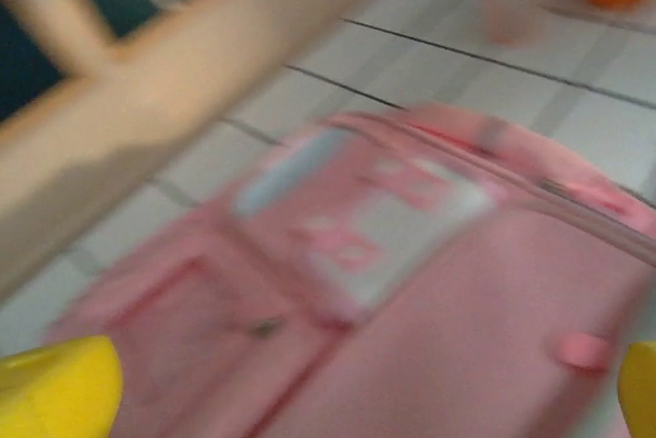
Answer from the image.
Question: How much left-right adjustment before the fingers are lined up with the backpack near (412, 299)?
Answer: 2.3 centimeters right

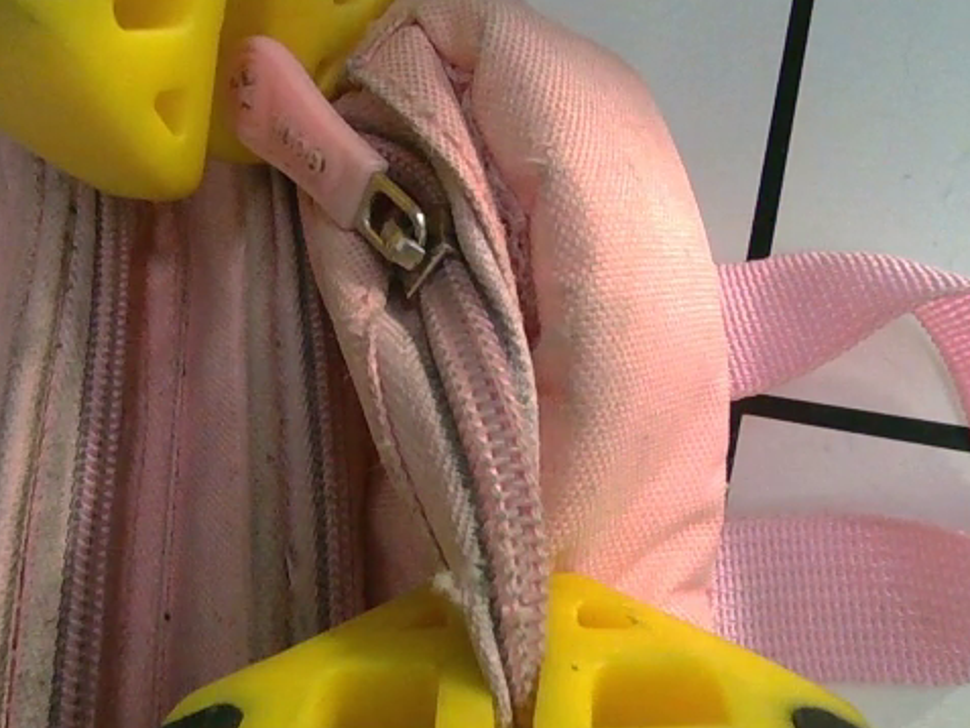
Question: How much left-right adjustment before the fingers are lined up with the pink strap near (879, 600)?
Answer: 5.9 centimeters right

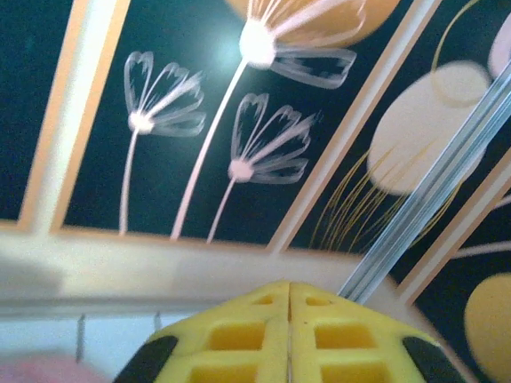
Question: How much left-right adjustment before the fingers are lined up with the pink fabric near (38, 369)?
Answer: 24.9 centimeters left

